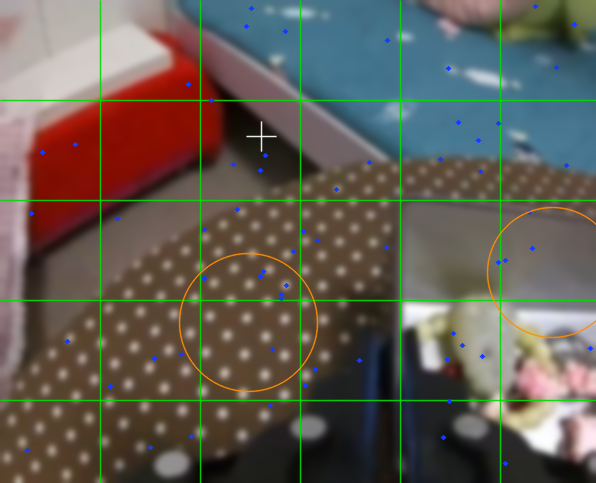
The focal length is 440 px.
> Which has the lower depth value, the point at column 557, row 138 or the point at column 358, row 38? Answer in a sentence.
The point at column 557, row 138 sits closer.
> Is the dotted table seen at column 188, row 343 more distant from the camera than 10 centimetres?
Yes.
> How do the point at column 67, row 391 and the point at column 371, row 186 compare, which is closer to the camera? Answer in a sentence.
Pretty sure it's the point at column 67, row 391.
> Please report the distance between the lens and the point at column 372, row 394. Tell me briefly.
Looks like 9.0 centimetres.
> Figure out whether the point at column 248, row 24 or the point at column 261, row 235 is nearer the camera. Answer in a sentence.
It looks like the point at column 261, row 235 is nearer.
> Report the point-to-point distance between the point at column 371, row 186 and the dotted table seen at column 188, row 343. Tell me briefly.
12.6 centimetres or so.
